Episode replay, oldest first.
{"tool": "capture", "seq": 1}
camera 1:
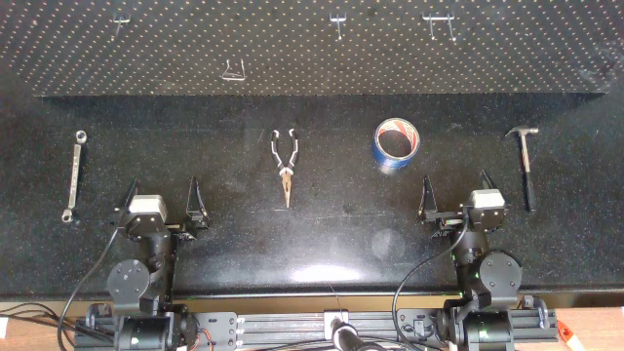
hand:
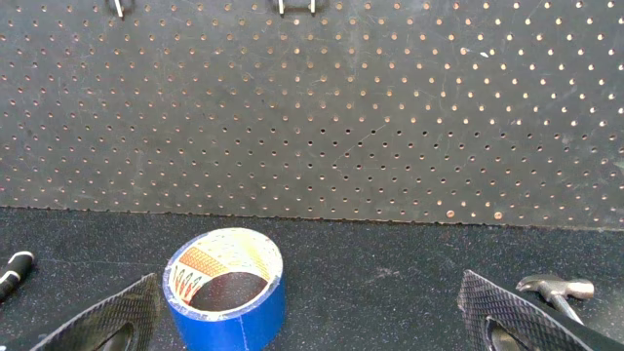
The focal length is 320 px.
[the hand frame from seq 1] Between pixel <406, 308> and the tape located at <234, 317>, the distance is 14.2 cm.
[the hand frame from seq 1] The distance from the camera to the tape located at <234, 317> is 20.7 cm.
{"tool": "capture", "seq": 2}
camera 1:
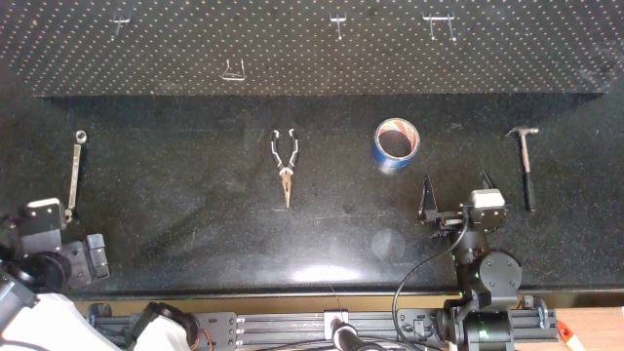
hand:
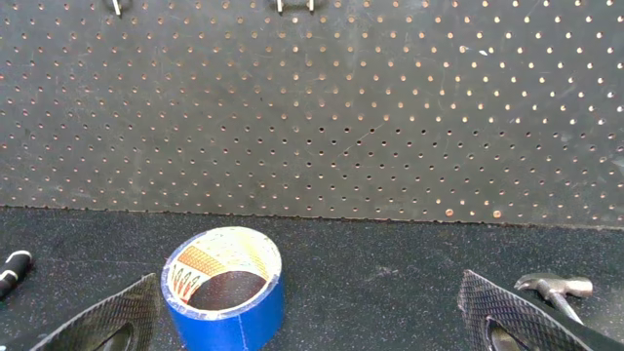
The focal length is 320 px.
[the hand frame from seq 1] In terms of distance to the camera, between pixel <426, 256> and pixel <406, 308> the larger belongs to pixel <426, 256>.
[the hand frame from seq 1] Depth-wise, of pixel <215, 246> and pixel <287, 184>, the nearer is pixel <215, 246>.
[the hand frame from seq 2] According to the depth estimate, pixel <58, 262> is 31.1 cm from the camera.
